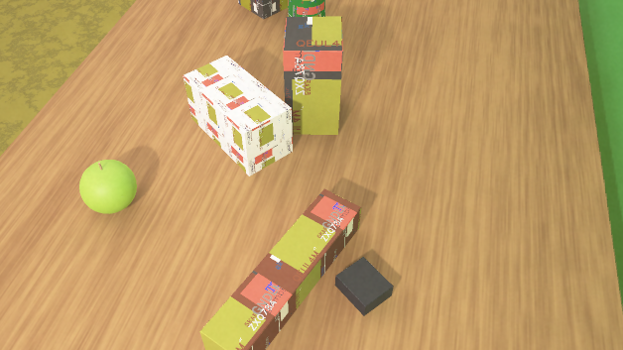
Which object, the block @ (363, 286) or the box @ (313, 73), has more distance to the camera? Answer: The box
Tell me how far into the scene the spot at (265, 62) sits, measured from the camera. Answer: ~31.9in
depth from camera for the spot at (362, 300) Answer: ~20.7in
